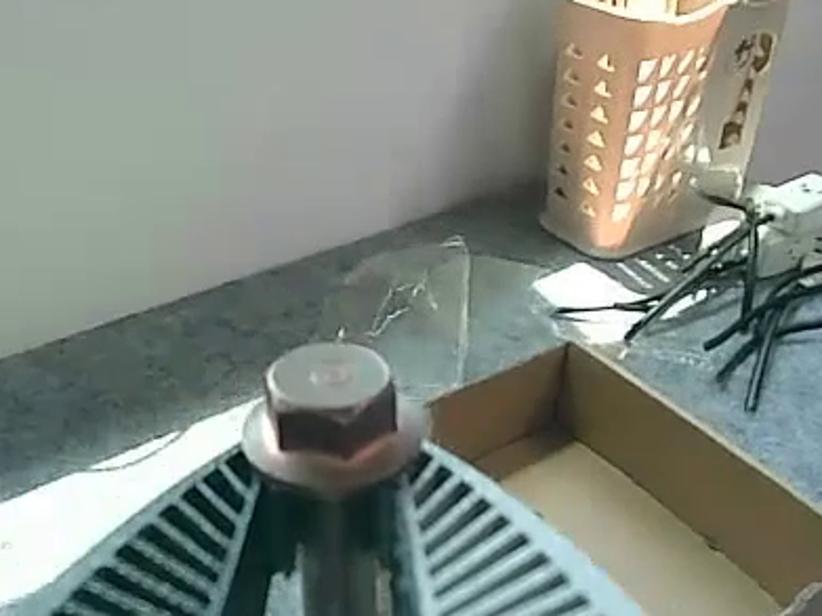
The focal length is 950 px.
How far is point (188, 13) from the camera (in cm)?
49.9
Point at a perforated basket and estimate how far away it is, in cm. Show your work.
Location: (633, 74)
Opposite edges: (553, 112), (700, 126)
Apparent size = √((700 − 553)² + (126 − 112)²) = 148 px
Real size ≈ 9.1 cm
Distance from the camera = focal length × real size / apparent size = 950 × 9.1 / 148 = 58.4 cm
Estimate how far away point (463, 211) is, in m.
0.678
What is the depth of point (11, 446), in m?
0.463
